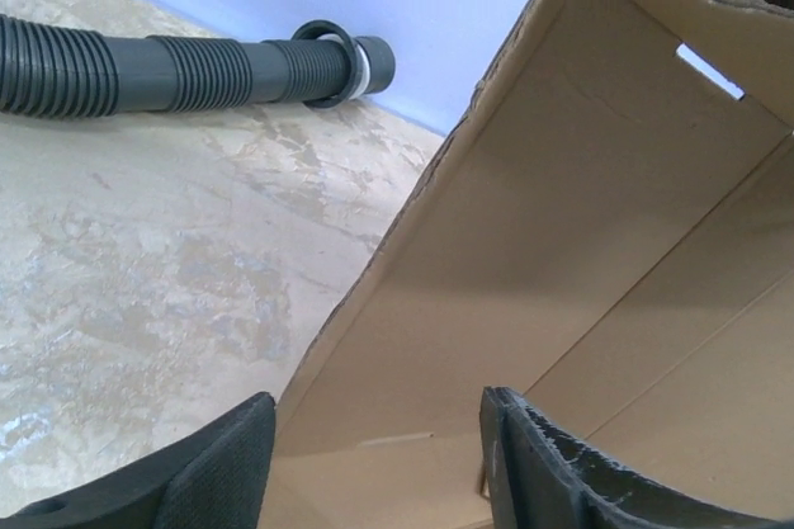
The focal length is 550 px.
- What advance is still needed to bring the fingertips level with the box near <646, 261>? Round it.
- 14 cm from the fingertips.
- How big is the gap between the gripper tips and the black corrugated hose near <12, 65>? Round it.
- The gap is 27 cm.
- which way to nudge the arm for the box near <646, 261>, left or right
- For the box near <646, 261>, it's right.
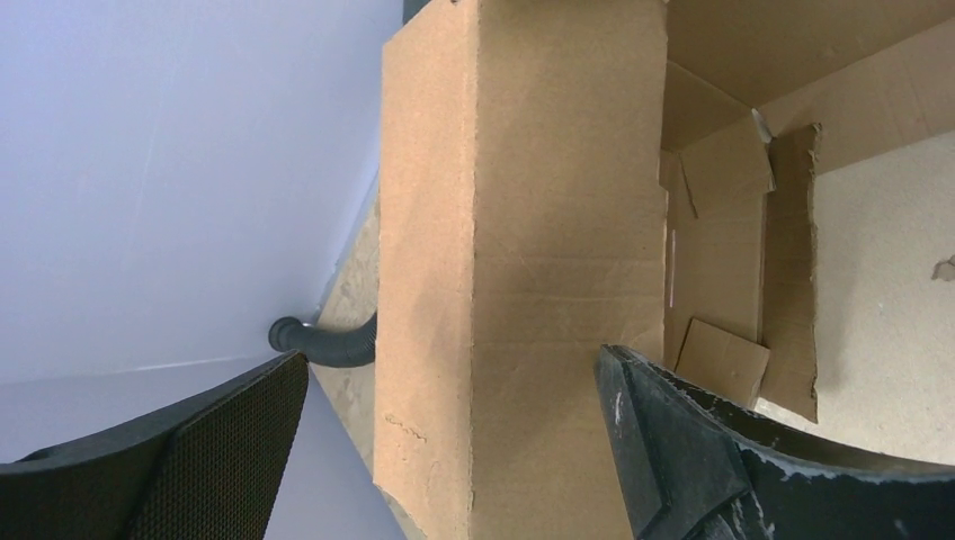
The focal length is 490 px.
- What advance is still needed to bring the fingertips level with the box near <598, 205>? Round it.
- 3 cm from the fingertips.
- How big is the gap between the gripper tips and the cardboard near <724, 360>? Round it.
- The gap is 27 cm.
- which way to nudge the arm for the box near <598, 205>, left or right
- For the box near <598, 205>, it's right.
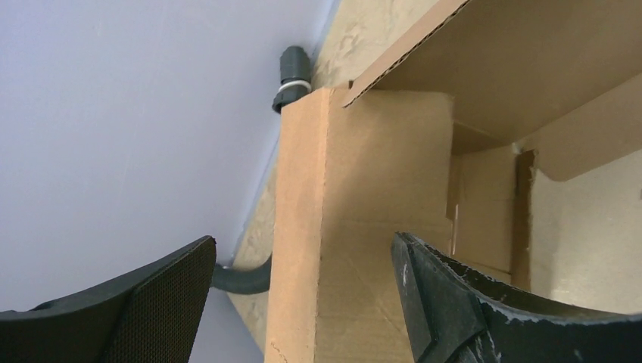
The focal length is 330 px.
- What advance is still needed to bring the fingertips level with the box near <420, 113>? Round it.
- 6 cm from the fingertips.
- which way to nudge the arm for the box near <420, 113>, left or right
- For the box near <420, 113>, it's right.
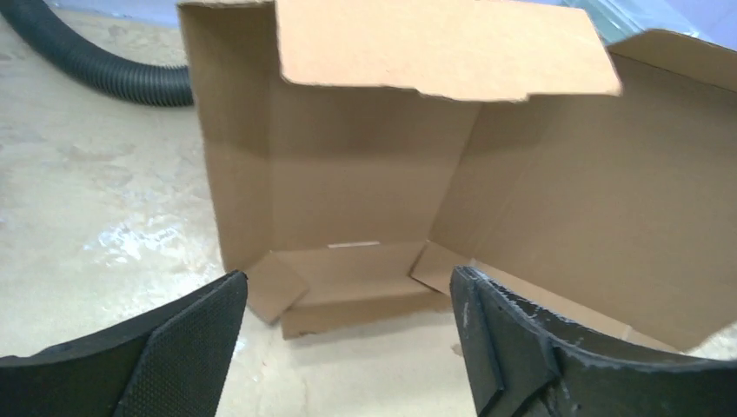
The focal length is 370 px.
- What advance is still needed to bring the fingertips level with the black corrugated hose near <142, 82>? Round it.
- 31 cm from the fingertips.
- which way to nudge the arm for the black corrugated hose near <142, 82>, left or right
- For the black corrugated hose near <142, 82>, it's left.
